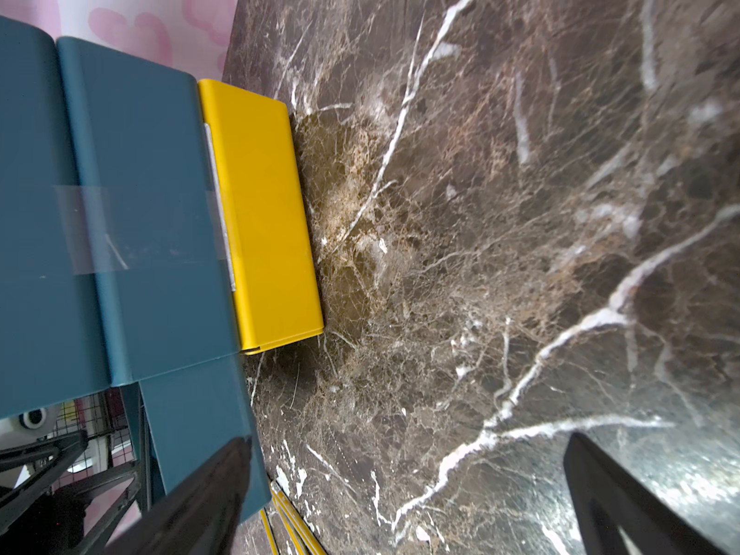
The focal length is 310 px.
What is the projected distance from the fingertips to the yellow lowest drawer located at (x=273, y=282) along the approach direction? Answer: Approx. 15.6 cm
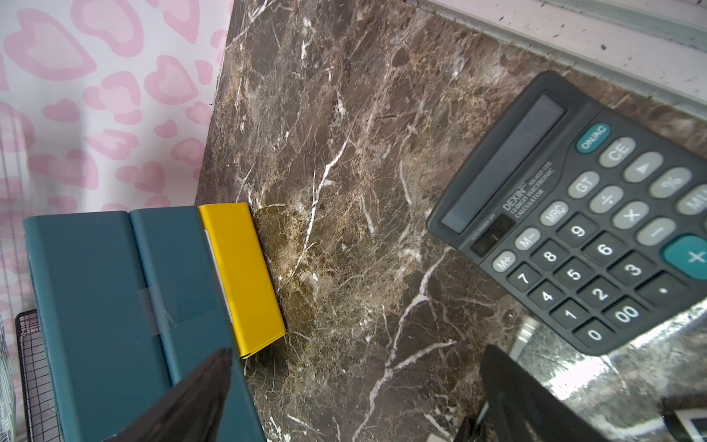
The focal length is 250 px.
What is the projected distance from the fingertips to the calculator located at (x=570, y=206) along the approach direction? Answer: Approx. 8.6 cm
